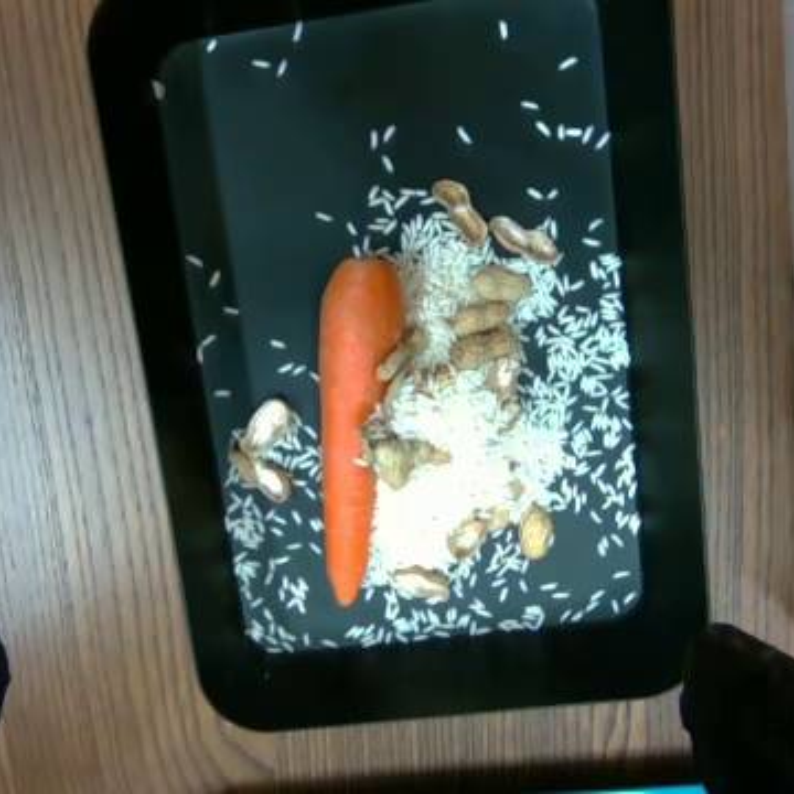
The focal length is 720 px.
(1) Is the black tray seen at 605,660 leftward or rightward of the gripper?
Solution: Right
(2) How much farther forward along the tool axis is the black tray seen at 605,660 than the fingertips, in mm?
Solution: Approx. 147 mm
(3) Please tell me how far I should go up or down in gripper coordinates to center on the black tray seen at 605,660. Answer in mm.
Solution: Down 154 mm
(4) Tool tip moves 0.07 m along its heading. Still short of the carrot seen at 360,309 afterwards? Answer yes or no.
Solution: Yes
